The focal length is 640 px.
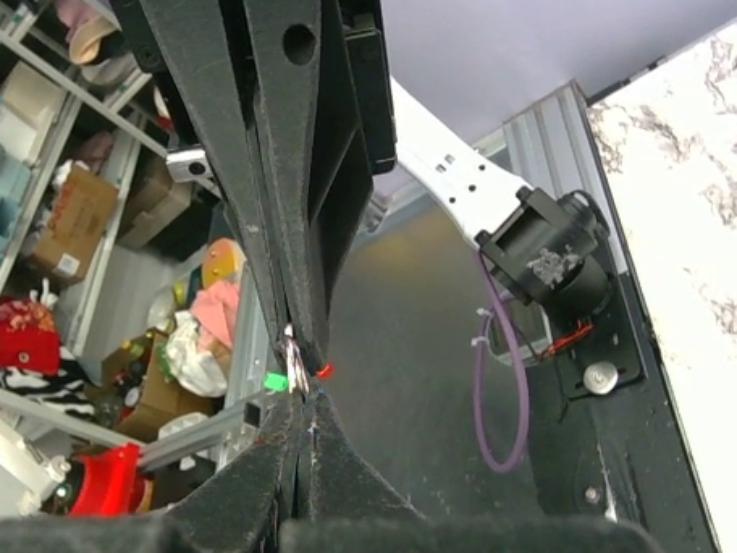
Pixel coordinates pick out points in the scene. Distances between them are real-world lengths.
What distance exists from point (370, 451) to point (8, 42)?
7.389ft

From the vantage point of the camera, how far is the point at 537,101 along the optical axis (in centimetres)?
79.8

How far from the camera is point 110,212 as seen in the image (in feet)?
7.905

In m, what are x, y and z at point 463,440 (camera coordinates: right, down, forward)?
(0.093, 0.162, 0.623)

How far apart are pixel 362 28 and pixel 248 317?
84.8cm

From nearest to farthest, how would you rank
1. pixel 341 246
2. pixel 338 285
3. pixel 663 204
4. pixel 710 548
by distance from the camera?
pixel 341 246, pixel 710 548, pixel 663 204, pixel 338 285

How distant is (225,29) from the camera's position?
0.159 m

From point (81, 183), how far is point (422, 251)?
191.1 cm

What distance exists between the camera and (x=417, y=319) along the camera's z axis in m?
0.750

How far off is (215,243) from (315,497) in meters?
2.446

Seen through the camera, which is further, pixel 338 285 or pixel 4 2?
pixel 4 2

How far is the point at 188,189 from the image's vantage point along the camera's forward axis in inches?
109.67

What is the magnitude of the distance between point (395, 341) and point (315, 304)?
597 millimetres

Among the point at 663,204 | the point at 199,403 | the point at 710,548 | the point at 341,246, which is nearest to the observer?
the point at 341,246

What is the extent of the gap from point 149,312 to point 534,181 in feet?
7.830

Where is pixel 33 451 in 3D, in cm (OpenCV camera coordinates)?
(-49.9, 26.0, 89.8)

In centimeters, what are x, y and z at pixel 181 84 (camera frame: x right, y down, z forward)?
(-4.8, -4.9, 16.2)

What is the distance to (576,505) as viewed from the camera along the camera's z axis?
0.516 metres

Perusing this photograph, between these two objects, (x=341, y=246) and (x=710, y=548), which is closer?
(x=341, y=246)

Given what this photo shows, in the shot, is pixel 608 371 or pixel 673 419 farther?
pixel 608 371

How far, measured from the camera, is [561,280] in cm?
51.6

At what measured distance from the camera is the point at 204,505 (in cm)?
7.9

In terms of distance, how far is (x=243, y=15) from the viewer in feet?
0.541
